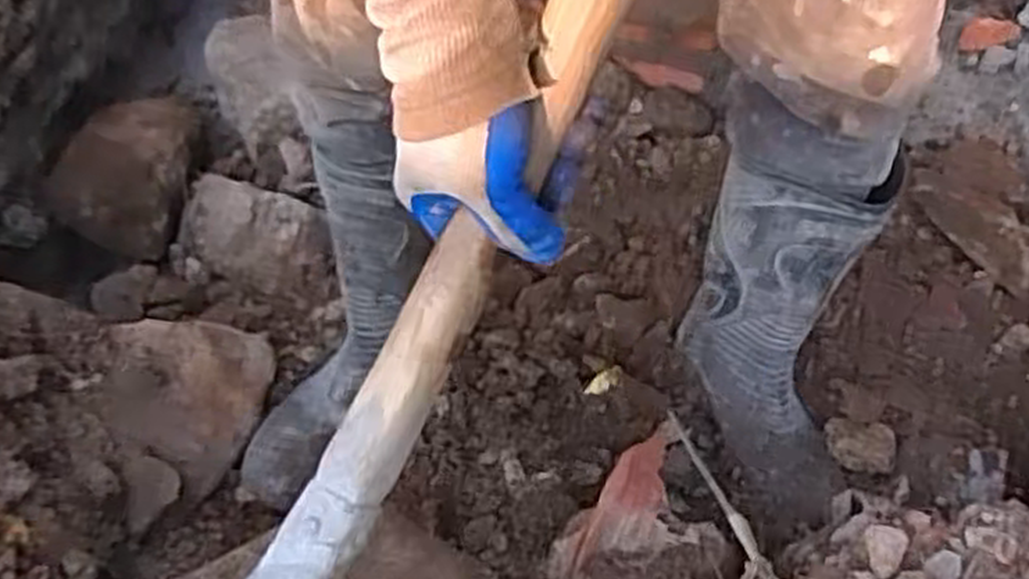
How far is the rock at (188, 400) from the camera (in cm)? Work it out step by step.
Opposite edges: (197, 319), (198, 502)
True span ≈ 16.3 cm
Apparent span = √((198 - 197)² + (502 - 319)²) = 183 px
Focal length ≈ 1010 px
Distance = focal length × true span / apparent span = 1010 × 16.3 / 183 = 90.0 cm
